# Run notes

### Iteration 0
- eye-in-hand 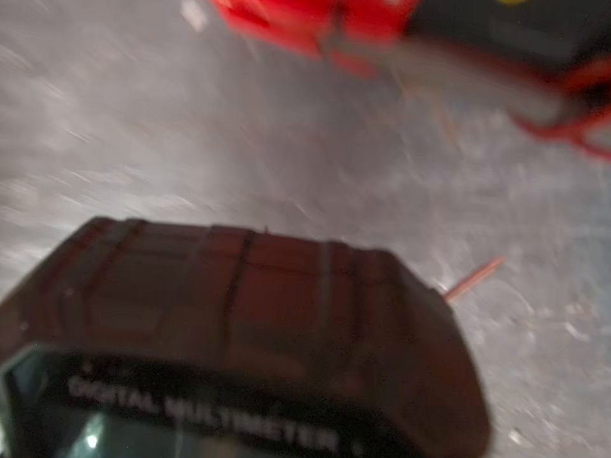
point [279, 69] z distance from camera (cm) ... 17.2
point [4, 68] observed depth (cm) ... 15.5
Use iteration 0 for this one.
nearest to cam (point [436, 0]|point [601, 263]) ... point [436, 0]

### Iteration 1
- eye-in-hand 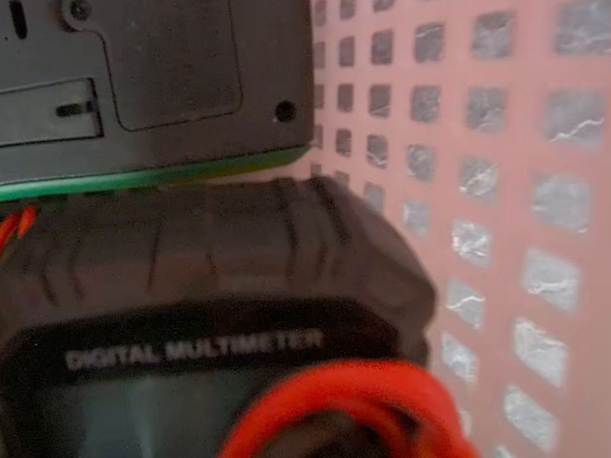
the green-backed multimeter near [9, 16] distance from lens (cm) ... 8.4
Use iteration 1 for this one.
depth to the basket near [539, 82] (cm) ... 6.4

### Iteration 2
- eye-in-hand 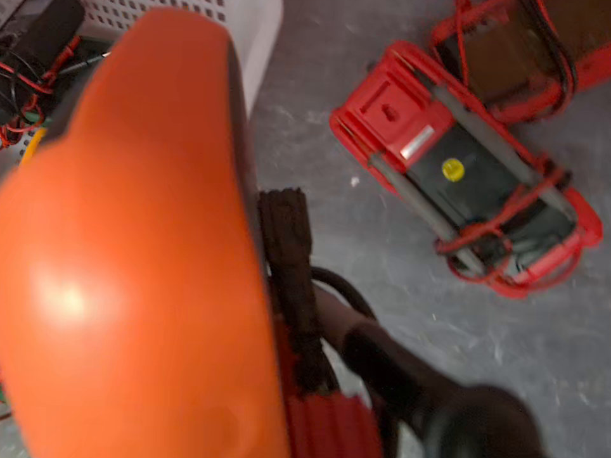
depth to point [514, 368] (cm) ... 35.6
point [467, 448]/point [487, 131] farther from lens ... point [487, 131]

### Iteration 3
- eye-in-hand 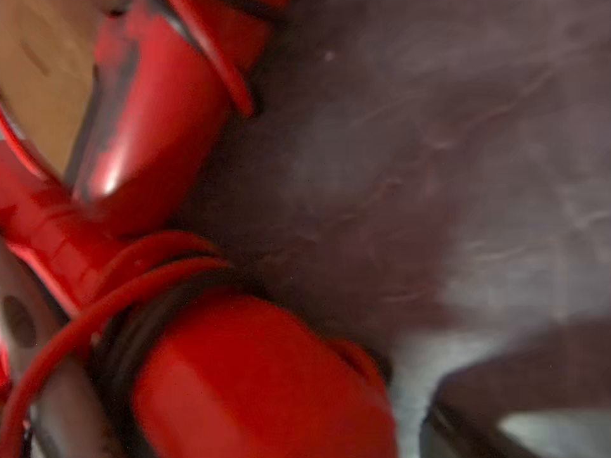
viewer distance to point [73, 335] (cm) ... 7.3
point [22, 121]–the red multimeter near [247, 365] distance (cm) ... 8.3
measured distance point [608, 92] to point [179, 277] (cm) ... 8.0

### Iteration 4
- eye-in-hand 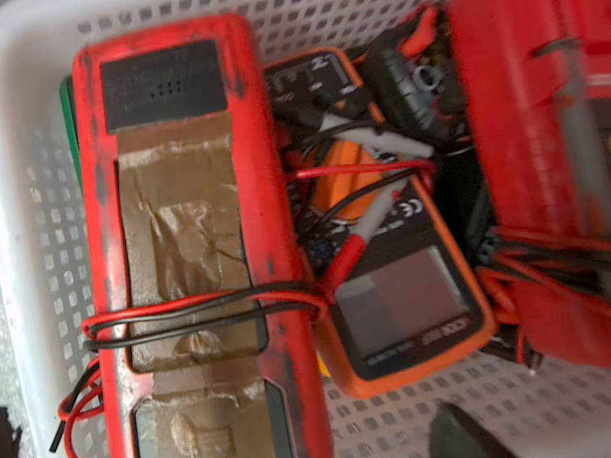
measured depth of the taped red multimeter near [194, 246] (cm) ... 16.3
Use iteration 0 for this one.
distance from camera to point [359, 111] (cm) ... 18.1
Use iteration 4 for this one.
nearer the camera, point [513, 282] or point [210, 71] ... point [210, 71]
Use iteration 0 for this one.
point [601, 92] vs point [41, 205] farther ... point [41, 205]
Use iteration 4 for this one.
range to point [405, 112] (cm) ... 23.7
